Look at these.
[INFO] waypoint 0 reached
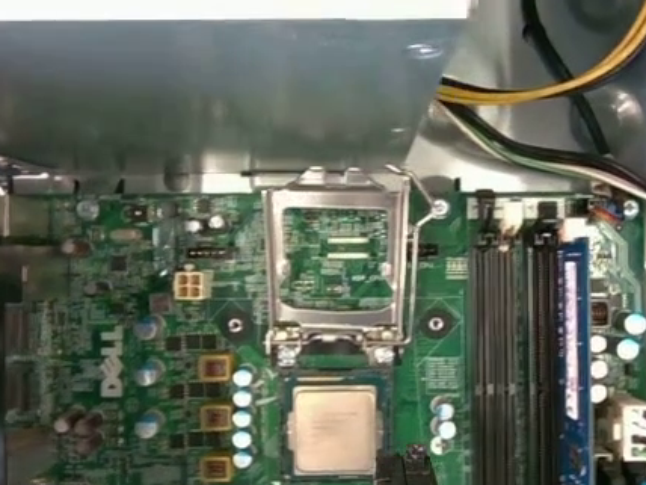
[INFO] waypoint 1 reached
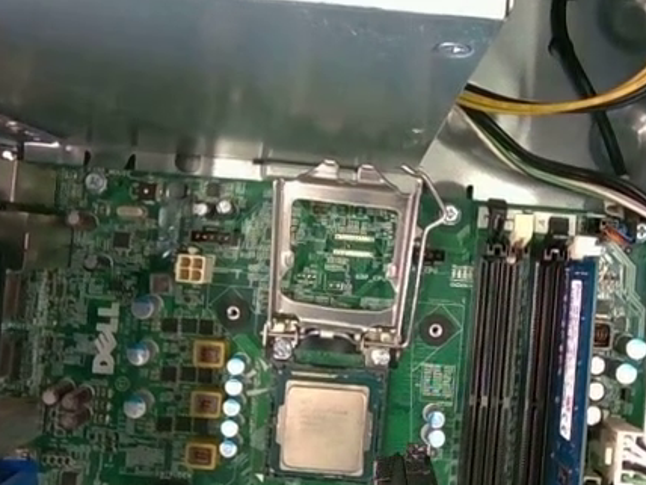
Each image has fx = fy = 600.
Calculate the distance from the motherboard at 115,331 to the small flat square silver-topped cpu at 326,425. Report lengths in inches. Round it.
3
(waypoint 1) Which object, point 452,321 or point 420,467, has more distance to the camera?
point 452,321
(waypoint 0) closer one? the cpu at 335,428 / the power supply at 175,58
power supply
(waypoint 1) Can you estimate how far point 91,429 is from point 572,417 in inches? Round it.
7
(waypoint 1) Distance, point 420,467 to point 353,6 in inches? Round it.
4
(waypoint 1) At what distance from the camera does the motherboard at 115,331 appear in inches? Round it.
9
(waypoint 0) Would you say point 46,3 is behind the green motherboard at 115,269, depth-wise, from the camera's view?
No.
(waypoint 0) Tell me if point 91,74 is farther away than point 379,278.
No.
